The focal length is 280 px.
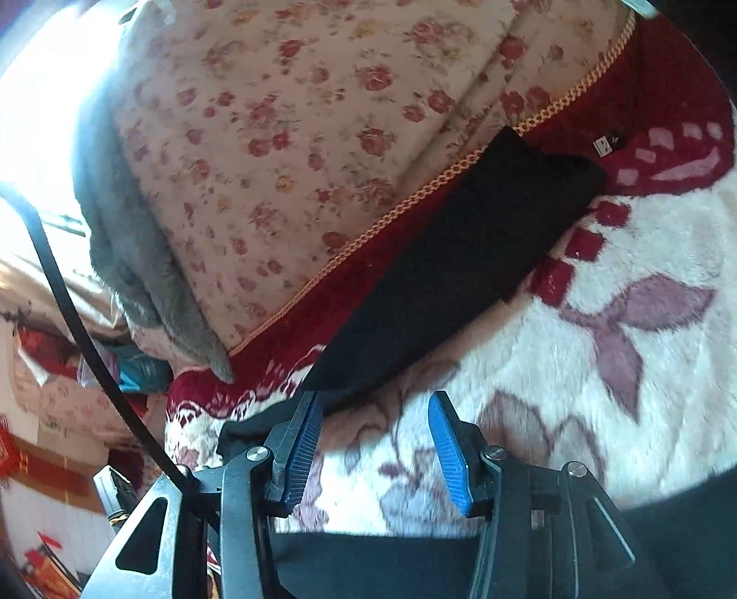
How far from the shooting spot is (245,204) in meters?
0.286

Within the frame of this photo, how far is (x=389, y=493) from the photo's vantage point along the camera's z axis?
0.155 m

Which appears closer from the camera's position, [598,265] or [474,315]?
[598,265]

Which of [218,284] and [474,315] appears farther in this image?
[218,284]

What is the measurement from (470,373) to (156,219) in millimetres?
491

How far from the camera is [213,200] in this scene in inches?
11.60

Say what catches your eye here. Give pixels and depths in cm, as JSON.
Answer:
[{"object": "pink rose-print backrest", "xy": [323, 138], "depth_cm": 21.6}]

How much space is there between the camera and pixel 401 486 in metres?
0.147

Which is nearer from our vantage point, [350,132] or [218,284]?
[350,132]

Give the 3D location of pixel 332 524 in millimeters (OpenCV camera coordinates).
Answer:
(-29, 155, 183)

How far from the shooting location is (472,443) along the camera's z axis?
84mm

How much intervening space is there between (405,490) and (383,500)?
0.95 inches

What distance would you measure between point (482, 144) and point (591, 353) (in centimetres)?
18.1

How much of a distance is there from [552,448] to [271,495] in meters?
0.114

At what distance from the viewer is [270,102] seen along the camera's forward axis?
20.4 cm

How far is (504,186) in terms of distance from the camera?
15.3cm

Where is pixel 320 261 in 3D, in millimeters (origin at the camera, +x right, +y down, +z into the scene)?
(-54, -72, 310)

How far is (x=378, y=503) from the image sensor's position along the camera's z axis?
15.9 cm
